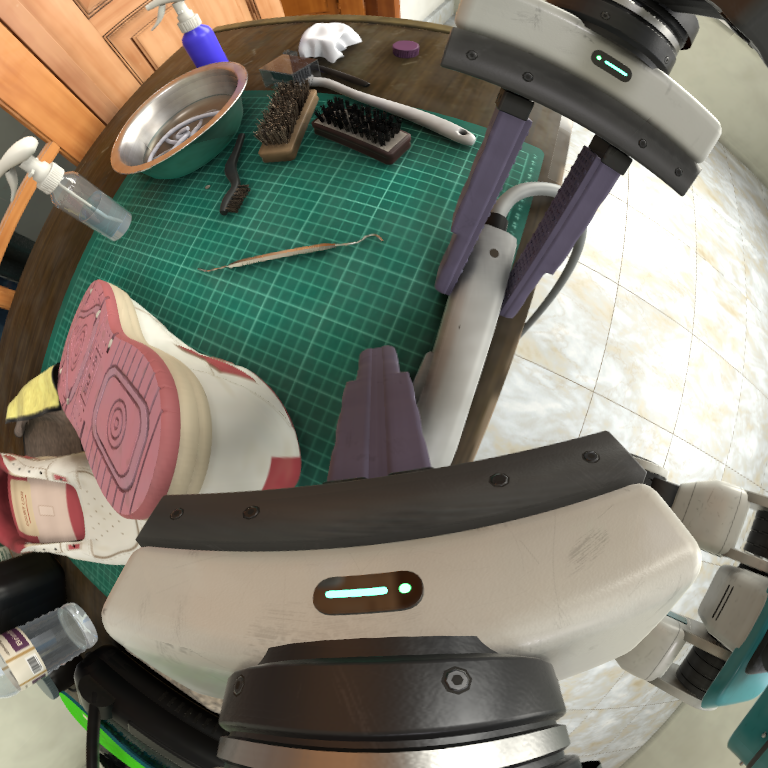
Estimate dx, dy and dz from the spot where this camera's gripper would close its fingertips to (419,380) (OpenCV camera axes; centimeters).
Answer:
(2.4, 0.9, -0.3)

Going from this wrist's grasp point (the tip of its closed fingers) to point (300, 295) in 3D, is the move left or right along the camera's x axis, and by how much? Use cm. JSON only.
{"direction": "left", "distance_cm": 6.0}

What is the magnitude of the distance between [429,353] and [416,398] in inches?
1.13

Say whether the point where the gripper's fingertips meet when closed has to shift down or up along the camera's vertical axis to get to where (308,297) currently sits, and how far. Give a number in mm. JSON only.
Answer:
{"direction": "up", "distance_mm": 53}

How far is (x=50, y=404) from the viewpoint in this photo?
0.239 m

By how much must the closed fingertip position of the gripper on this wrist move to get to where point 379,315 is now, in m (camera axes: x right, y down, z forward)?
(-0.001, -0.037, 0.028)

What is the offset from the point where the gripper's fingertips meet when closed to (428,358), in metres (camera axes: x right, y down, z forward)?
(0.029, -0.004, -0.003)

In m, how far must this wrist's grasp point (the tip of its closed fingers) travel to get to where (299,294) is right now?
0.089

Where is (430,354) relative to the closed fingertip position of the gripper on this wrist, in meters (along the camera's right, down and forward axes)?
(0.031, -0.007, -0.003)

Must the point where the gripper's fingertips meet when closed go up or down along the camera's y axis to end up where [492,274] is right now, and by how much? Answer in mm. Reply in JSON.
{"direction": "up", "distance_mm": 57}

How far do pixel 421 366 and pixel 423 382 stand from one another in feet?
0.033

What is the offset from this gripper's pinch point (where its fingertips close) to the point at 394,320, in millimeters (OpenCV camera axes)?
(10, -33, 27)

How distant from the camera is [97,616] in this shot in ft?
0.763

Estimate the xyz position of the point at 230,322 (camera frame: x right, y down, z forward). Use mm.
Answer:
(-120, -48, 244)

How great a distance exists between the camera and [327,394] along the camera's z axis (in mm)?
234

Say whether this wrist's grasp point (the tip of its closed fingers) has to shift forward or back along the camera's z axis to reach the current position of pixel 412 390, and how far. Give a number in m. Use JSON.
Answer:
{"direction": "back", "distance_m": 0.066}

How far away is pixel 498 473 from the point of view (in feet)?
0.236

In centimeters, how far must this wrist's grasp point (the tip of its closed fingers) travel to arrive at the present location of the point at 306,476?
9.6

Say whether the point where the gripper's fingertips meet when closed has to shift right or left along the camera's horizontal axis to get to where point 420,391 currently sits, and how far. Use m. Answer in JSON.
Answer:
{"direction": "right", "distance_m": 0.024}
